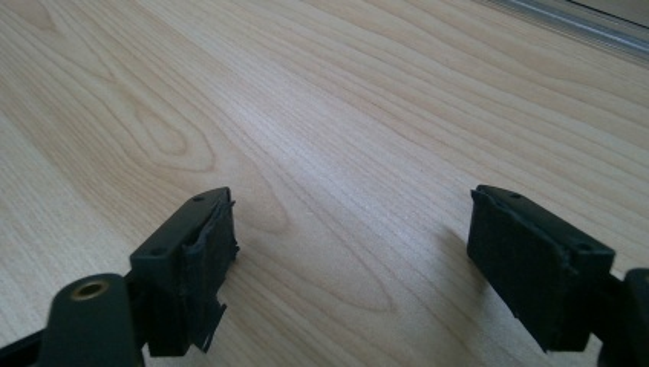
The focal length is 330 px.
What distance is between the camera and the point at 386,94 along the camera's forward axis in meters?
0.137

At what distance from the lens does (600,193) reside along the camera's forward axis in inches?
4.51

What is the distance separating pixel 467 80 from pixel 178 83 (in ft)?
0.402

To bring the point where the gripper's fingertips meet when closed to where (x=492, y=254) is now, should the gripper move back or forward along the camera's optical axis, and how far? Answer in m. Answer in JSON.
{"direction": "back", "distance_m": 0.033}

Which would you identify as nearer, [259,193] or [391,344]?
[391,344]

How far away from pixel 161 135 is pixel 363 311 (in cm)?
9.6

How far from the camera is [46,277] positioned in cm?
9.9

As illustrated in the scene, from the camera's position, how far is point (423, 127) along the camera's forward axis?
5.04 inches

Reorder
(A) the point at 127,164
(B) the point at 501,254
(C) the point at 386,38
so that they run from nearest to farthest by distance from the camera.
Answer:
(B) the point at 501,254 < (A) the point at 127,164 < (C) the point at 386,38

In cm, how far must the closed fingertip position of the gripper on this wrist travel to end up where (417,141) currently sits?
3.7

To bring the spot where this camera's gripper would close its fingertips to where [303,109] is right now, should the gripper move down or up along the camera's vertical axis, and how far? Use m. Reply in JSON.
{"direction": "up", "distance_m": 0.036}

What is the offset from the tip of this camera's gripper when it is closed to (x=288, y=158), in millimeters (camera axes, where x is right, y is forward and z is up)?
(-22, 8, 16)

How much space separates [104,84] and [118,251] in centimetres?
7.8

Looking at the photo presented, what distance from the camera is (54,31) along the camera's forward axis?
15.8 centimetres

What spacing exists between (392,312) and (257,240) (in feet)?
0.150

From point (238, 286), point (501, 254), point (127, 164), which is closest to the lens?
point (501, 254)

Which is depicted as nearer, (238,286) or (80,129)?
(238,286)

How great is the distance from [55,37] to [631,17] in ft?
0.897

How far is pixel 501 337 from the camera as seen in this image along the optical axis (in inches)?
3.60

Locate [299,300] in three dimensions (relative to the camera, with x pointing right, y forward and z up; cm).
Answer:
(-0.7, 9.6, -3.4)

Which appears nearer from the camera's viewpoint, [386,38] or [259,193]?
[259,193]

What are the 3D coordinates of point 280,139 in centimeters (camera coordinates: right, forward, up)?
(-1.6, 12.5, 1.6)

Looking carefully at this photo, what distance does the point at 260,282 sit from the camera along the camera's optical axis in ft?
0.323

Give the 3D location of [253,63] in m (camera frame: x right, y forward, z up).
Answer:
(-0.031, 0.146, 0.053)

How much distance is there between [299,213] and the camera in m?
0.110

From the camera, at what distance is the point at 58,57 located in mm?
149
